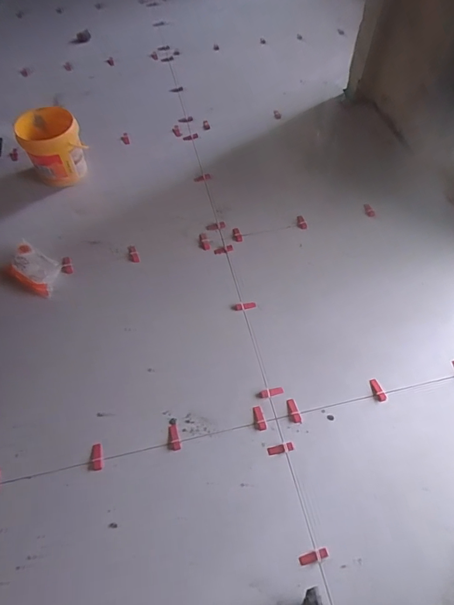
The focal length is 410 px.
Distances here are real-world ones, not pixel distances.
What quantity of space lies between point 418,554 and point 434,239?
43.79 inches

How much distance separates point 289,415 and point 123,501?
1.777ft

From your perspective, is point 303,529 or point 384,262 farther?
point 384,262

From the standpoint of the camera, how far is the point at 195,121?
208.0cm

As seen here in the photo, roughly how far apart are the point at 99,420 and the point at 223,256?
29.89 inches

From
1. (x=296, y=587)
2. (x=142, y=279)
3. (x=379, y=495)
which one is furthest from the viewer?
(x=142, y=279)

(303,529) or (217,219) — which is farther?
(217,219)

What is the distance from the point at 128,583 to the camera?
3.528 feet

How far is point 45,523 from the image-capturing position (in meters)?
1.128

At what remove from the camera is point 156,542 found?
44.10 inches

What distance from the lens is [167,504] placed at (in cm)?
116.1

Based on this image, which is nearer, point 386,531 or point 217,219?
point 386,531

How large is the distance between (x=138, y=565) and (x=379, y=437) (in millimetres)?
766

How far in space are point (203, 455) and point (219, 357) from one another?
32.0 centimetres

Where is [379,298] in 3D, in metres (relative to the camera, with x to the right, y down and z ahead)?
(0.563, -0.013, 1.531)

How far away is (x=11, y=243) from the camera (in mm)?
1585

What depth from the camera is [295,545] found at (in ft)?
3.623

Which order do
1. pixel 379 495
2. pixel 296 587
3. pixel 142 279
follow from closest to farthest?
1. pixel 296 587
2. pixel 379 495
3. pixel 142 279

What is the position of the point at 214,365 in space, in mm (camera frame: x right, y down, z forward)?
(-42, 209, 1375)

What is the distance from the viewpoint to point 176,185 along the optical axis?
1846mm

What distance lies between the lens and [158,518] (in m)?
1.144

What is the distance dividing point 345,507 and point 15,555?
34.90 inches

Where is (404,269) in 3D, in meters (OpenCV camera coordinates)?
(0.684, -0.128, 1.596)
